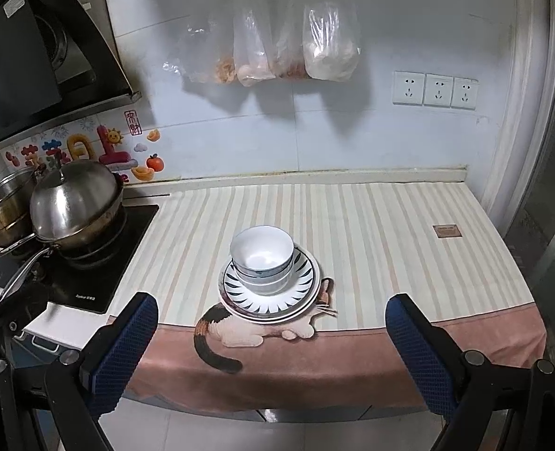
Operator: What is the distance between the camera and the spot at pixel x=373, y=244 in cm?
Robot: 65.2 cm
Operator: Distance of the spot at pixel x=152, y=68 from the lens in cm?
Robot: 62.9 cm
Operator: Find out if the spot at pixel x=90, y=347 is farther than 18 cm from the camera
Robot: No
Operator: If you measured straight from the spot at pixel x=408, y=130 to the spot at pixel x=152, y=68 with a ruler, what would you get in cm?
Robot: 71.2 cm
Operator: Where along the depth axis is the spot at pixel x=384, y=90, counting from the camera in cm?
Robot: 65.0 cm
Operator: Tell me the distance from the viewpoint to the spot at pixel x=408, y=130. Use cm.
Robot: 72.1 cm
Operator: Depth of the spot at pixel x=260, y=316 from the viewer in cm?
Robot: 51.1 cm
